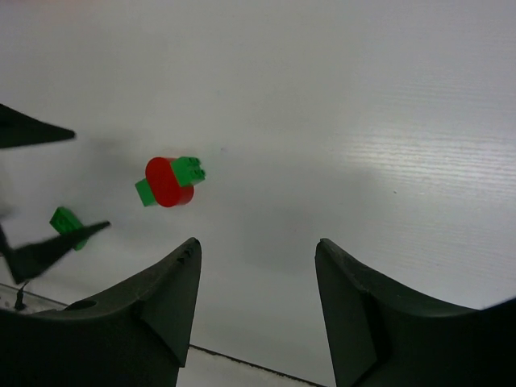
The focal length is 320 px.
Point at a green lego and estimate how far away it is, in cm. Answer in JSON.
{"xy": [189, 172], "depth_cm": 36.9}
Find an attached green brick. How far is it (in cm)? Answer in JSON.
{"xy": [65, 222], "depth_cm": 46.0}
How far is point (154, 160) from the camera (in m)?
0.38
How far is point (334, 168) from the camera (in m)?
0.35
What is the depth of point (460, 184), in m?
0.31
